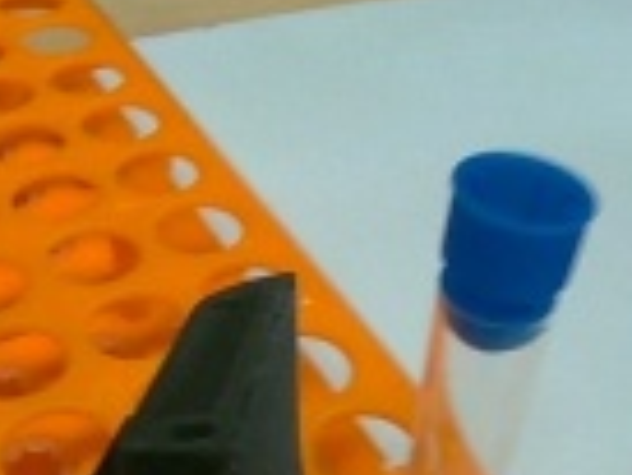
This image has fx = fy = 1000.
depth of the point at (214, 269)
20.3 cm
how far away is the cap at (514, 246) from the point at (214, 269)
10.4 cm
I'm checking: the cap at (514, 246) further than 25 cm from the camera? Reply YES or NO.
NO
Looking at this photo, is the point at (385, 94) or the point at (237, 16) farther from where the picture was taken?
The point at (237, 16)
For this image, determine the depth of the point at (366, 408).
17.8 cm
